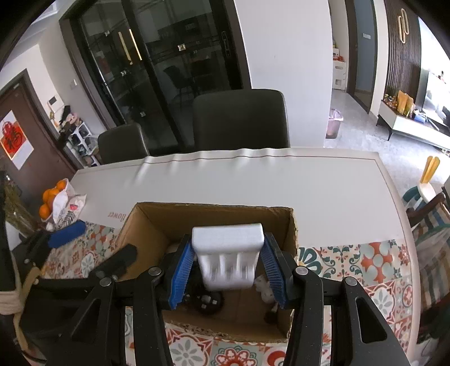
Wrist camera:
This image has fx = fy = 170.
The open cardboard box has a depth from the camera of twenty-two centimetres.
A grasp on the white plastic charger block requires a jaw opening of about four centimetres.
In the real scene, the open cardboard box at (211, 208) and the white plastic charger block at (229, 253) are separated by eleven centimetres, point to point.
